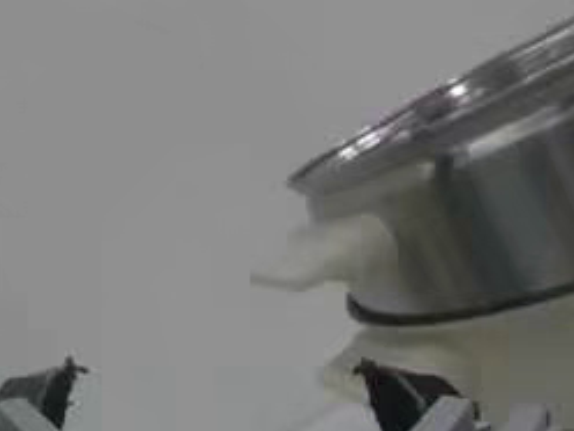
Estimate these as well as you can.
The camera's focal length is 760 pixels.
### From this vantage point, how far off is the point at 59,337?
around 64.0 cm

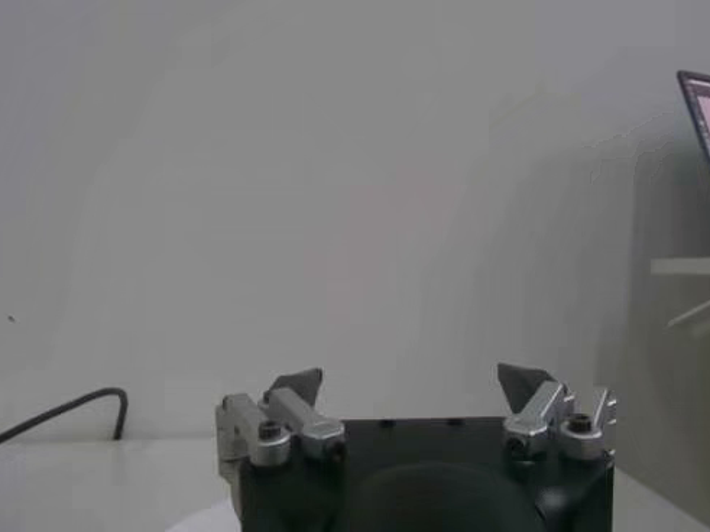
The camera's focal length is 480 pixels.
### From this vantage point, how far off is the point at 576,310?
around 61.8 cm

